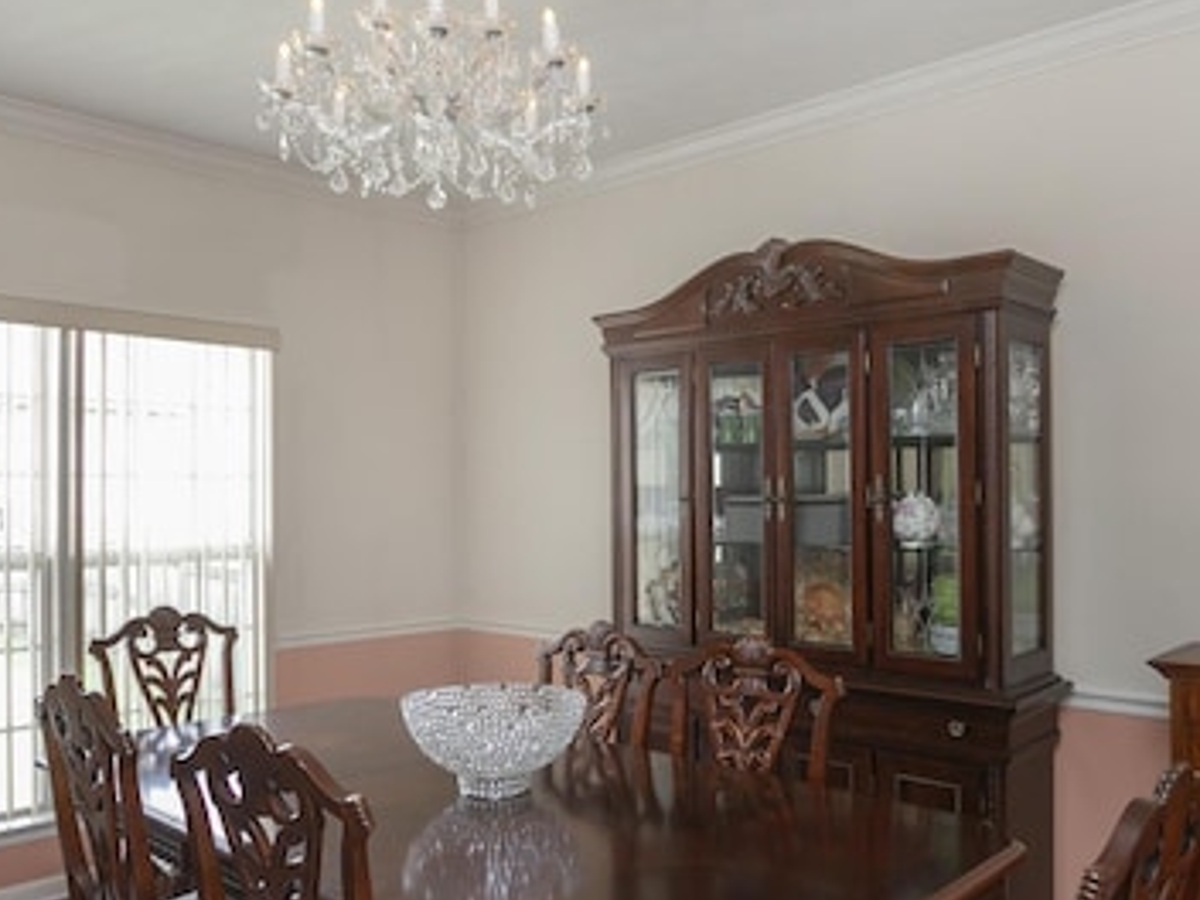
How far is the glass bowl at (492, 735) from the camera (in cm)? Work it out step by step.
Opposite edges: (400, 717), (586, 717)
Physical size ≈ 38.5 cm
Apparent size = 586 - 400 = 186 px
Focal length ≈ 1070 px
Distance = focal length * physical size / apparent size = 1070 * 38.5 / 186 = 221.5 cm
